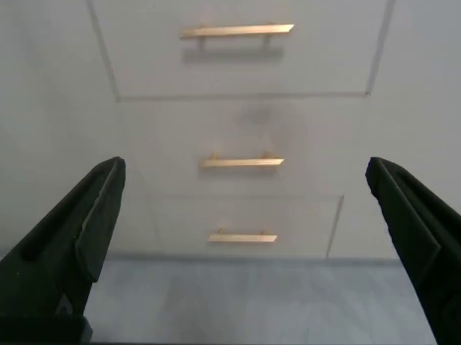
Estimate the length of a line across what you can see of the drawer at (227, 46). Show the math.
True span ≈ 37.7 cm
Edge pixels: (106, 46), (375, 46)
Apparent span = 375 - 106 = 269 px
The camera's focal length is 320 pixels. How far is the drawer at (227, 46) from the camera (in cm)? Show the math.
Distance = focal length × true span / apparent span = 320 × 37.7 / 269 = 44.8 cm
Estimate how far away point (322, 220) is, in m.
0.674
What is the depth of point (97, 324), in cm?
79.5
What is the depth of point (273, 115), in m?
0.517
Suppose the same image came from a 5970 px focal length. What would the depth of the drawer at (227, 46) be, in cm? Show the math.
Distance = focal length × true span / apparent span = 5970 × 37.7 / 269 = 836.7 cm
